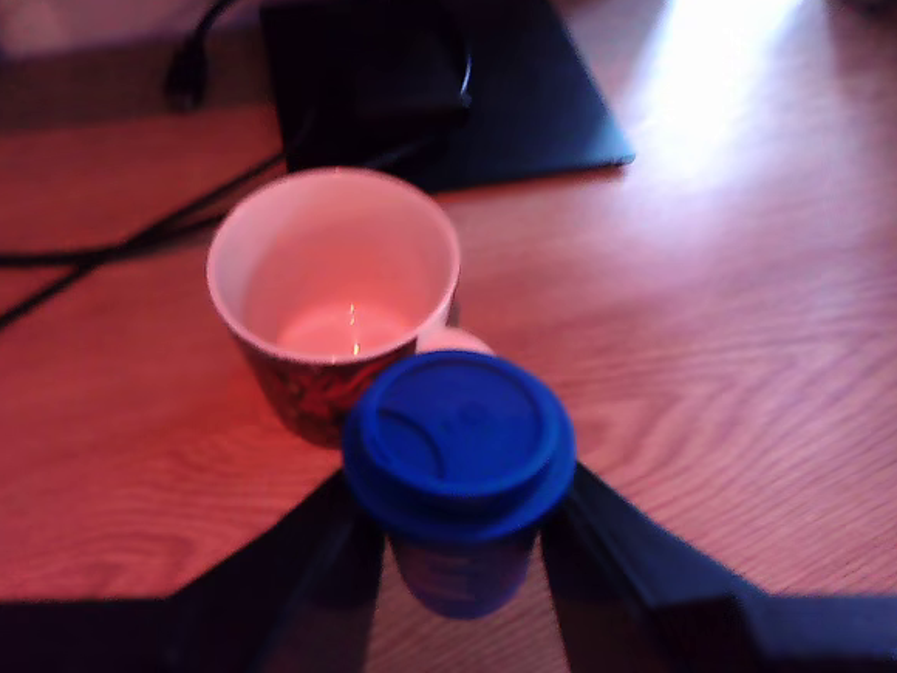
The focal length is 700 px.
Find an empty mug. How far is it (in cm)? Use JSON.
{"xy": [336, 304], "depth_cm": 29.8}
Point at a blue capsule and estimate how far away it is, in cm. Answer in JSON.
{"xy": [460, 464], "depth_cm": 8.9}
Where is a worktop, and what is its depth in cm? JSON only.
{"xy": [735, 319], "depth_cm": 31.6}
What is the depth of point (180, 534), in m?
0.25
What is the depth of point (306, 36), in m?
0.41
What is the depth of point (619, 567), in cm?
8.5
